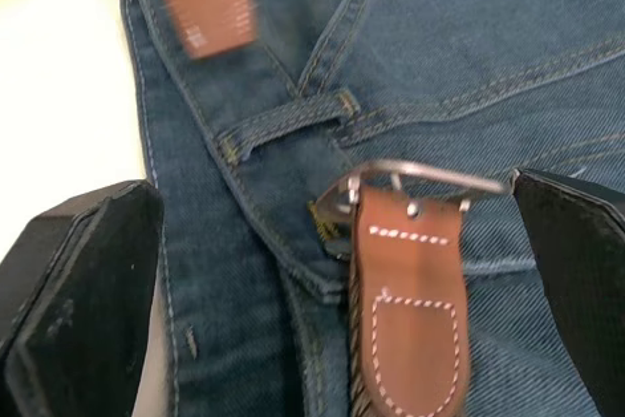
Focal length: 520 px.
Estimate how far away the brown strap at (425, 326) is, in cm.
12.0
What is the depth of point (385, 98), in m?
0.206
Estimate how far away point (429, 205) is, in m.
0.132
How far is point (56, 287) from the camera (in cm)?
6.0
